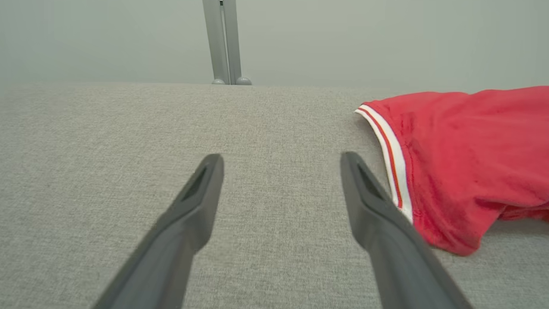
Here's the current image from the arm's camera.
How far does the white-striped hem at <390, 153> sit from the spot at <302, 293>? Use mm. 140 millimetres
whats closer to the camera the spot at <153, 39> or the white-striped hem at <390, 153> The white-striped hem at <390, 153>
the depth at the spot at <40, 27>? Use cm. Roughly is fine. 71 centimetres
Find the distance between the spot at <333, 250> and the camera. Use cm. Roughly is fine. 21 centimetres
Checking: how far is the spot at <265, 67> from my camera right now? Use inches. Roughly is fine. 29 inches
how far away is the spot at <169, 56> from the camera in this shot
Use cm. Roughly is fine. 73 centimetres
